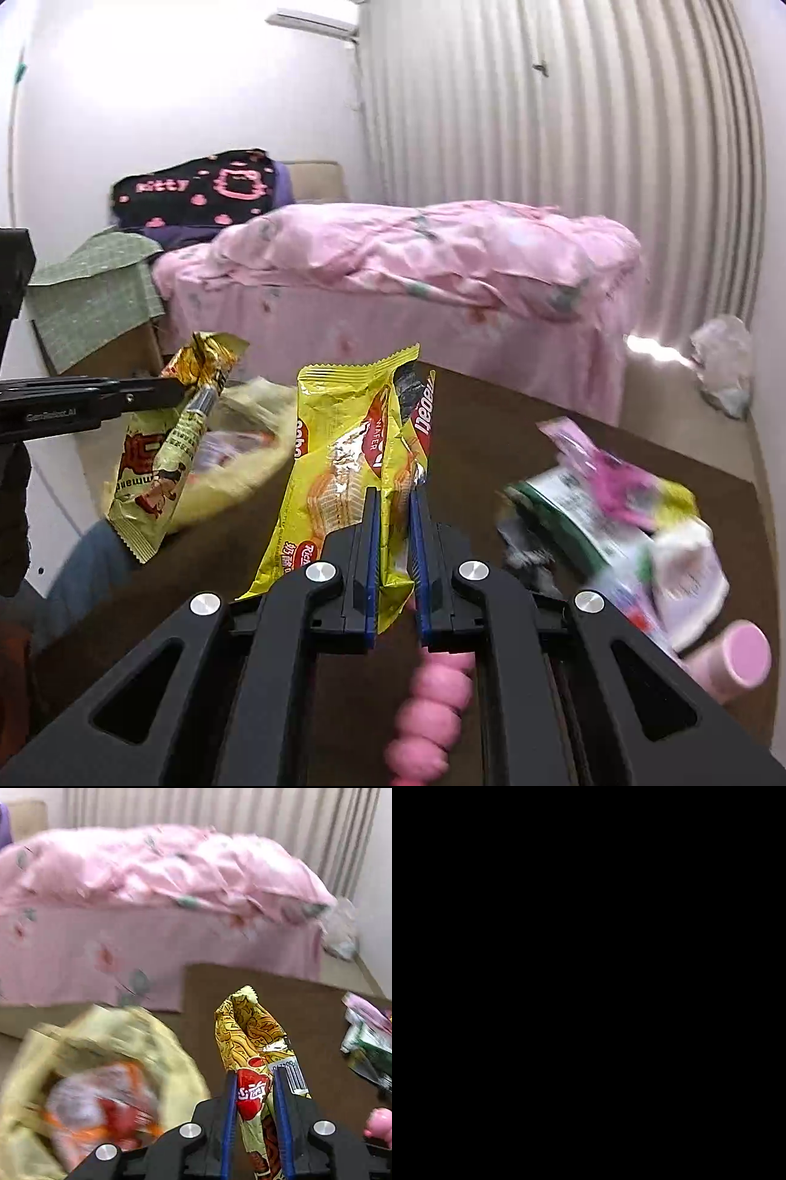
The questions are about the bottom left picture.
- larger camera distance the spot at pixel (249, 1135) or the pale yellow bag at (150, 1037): The pale yellow bag at (150, 1037).
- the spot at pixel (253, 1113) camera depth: 9.9 centimetres.
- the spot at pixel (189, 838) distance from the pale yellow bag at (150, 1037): 96.1 centimetres.
